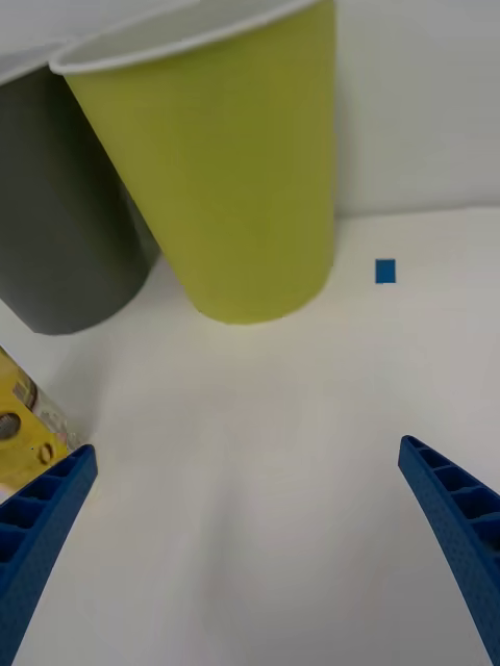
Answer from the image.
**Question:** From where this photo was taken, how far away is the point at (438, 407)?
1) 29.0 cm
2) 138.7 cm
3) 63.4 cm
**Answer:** 1) 29.0 cm

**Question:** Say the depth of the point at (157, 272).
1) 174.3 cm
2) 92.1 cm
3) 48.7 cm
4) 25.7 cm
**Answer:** 3) 48.7 cm

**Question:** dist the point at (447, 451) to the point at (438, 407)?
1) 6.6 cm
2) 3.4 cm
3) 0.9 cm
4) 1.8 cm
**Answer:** 2) 3.4 cm

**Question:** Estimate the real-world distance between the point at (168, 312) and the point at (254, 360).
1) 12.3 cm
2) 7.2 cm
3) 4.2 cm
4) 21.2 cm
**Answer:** 1) 12.3 cm

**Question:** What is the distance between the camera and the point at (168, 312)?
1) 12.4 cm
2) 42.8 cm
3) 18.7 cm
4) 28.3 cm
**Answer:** 2) 42.8 cm

